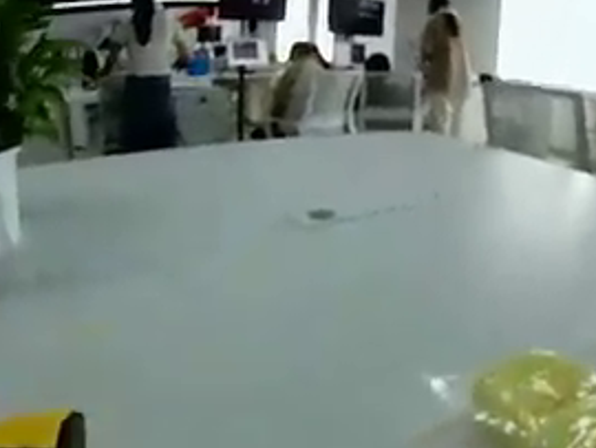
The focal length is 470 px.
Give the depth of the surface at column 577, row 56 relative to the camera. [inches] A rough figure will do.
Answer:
153 in from the camera.
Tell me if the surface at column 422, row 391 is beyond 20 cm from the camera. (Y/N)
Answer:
Y
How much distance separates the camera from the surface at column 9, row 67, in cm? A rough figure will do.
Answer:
44 cm, roughly.
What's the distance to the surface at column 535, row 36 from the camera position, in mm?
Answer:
Close to 4292 mm.
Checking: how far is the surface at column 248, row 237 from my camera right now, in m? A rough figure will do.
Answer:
Roughly 0.53 m from the viewpoint.
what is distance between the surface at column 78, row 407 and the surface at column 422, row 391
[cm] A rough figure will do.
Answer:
It comes to 23 cm.
